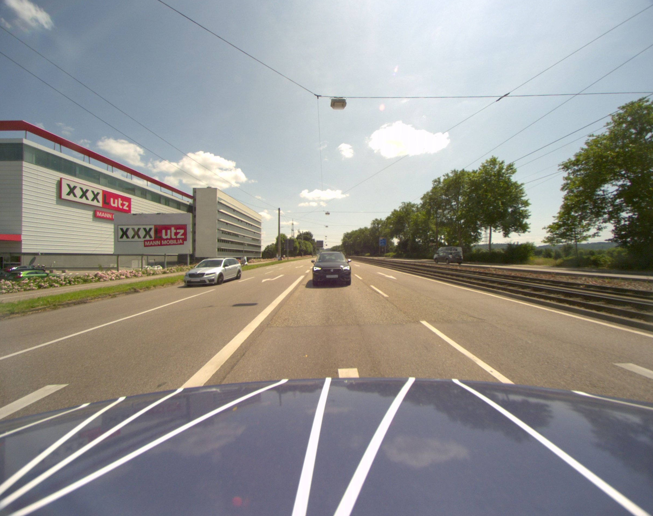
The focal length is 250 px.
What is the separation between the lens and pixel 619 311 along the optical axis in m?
7.21

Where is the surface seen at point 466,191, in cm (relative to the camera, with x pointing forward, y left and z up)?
(4160, -2384, 1138)

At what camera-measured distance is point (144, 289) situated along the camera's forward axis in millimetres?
11809

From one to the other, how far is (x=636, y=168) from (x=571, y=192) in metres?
5.02

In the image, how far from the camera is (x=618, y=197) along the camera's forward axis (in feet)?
67.0

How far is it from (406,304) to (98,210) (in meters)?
79.7

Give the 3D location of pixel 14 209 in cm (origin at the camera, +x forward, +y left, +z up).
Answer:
(4665, 5827, 898)

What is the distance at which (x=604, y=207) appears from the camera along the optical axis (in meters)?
22.4

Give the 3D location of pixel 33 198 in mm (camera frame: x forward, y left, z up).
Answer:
(47871, 56263, 11453)

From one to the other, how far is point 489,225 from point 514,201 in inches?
201

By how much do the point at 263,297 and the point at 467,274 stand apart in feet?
49.9

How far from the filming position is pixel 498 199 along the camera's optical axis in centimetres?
3601

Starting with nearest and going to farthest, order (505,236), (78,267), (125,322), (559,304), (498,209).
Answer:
(125,322), (559,304), (498,209), (505,236), (78,267)

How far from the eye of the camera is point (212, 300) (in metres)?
9.35

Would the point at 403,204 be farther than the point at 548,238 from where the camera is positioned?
Yes

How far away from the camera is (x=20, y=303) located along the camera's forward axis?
881 cm

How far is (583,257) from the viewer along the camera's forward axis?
85.7 ft

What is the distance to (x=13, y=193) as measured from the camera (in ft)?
153

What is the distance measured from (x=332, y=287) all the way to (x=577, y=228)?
3149 centimetres

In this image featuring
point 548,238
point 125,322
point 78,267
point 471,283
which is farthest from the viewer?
point 78,267

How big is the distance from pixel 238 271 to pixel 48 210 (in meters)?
62.4

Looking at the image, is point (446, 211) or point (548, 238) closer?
point (548, 238)
